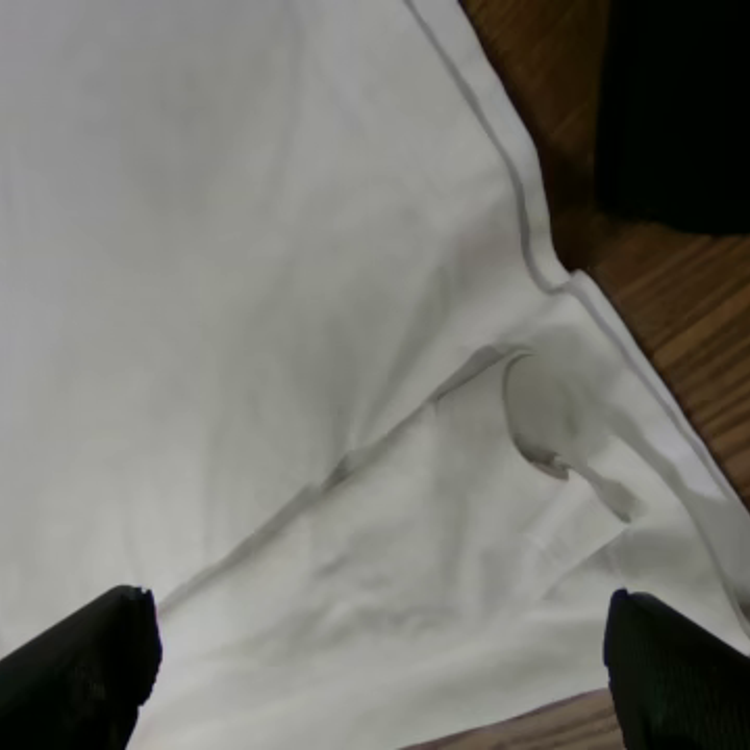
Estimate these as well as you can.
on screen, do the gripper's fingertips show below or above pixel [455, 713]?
above
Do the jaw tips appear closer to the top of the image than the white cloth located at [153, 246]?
no
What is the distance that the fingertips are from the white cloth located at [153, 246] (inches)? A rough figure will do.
6
